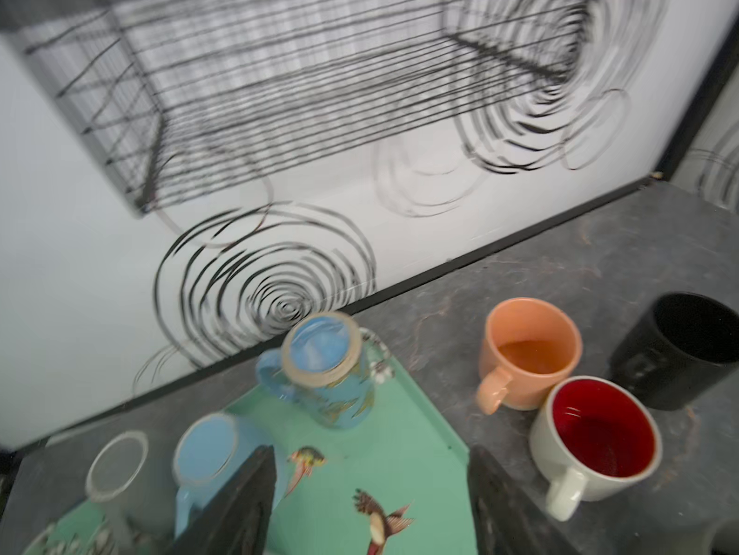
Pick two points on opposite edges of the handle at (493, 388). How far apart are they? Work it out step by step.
Actual size ≈ 4.3 cm
Endpoints: (480, 409), (505, 371)
Size in the image = √((505 - 480)² + (409 - 371)²) = 45 px
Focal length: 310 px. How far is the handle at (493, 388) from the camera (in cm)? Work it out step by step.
Distance from the camera = focal length · actual size / size in the image = 310 · 4.3 / 45 = 29.6 cm
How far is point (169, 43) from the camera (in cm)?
26.1
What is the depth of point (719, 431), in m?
0.325
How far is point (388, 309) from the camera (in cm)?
48.5
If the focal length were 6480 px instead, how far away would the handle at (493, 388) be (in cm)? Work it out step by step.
Distance from the camera = focal length · actual size / size in the image = 6480 · 4.3 / 45 = 619.2 cm
